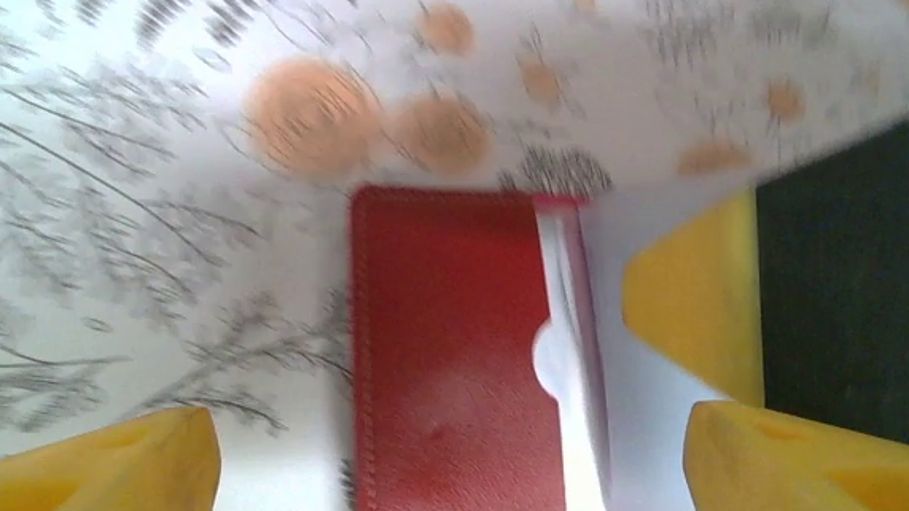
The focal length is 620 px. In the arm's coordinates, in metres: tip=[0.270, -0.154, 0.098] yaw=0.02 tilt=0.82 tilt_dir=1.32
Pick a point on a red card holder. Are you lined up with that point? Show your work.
Red card holder: pixel (459, 462)
Spot straight below the gripper: (372, 426)
Offset right in the picture ≈ 0.024 m
Offset up in the picture ≈ -0.010 m
Picture right, in the arm's axes = (cos(yaw), sin(yaw)) = (cos(0.02), sin(0.02)) = (1.000, 0.020)
Picture up, in the arm's axes = (-sin(yaw), cos(yaw)) = (-0.020, 1.000)
Move = offset right * picture right + offset up * picture up = 0.024 * (1.000, 0.020) + (-0.010) * (-0.020, 1.000) = (0.024, -0.010) m
Target = tip + move = (0.270, -0.154) + (0.024, -0.010) = (0.294, -0.164) m
Length of the move = sqrt(0.024^2 + (-0.010)^2) = 0.026 m
Lined up (within 0.02 m)? 0.026 >= 0.02, so no
